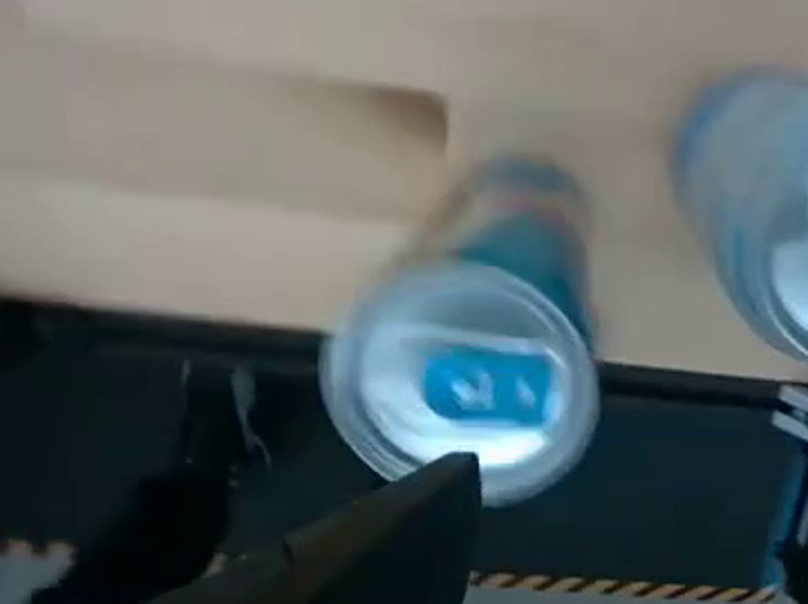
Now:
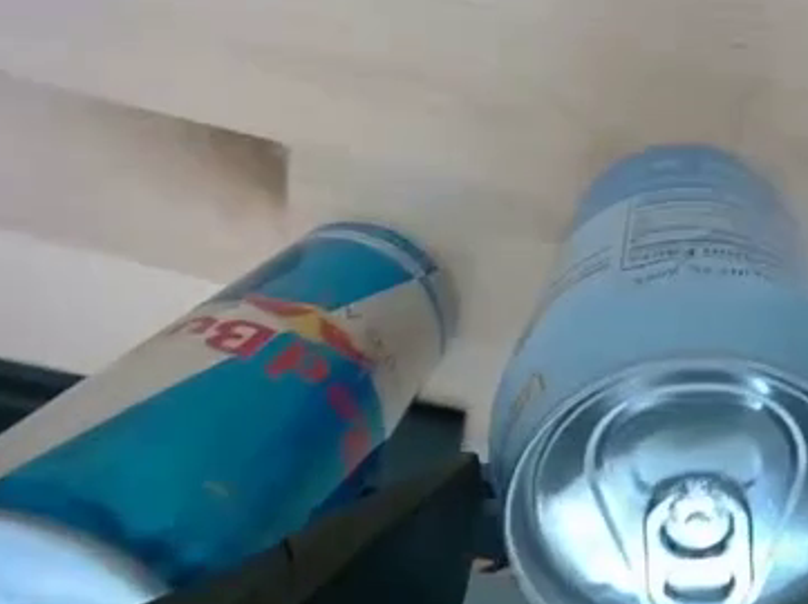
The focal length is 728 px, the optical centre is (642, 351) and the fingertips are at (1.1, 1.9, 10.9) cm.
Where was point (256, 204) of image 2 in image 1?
[417, 154]
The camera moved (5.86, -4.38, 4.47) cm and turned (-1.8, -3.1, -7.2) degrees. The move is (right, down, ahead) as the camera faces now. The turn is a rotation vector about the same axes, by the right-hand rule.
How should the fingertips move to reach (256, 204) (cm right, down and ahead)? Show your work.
Same point in image 1: (417, 154)
Lens distortion: small
Without the rotation = (417, 154) rotated by (1.8, 3.1, 7.2) degrees = (485, 108)
Parallax in x = 485 - 256 = 229 px
Pixels from centre = 485 - 642 = -157 px
Depth = (focal length × move right - pixels from centre × move ahead) / parallax = (728 × 5.86 - (-157) × 4.47) / 229 = (4266.08 - (-701.79)) / 229 = 4967.87 / 229 = 21.7 cm
Right of the camera = (x - centre x) × depth / focal length = (256 - 642) × 21.7 / 728 = -11.5 cm
Down from the camera = (y - centre y) × depth / focal length = (204 - 351) × 21.7 / 728 = -4.4 cm
Offset = (right, down, depth) - fingertips = (-11.5, -4.4, 21.7) - (1.1, 1.9, 10.9) = (-12.6, -6.3, 10.8) cm
Would closing now pinch that exact spot? no
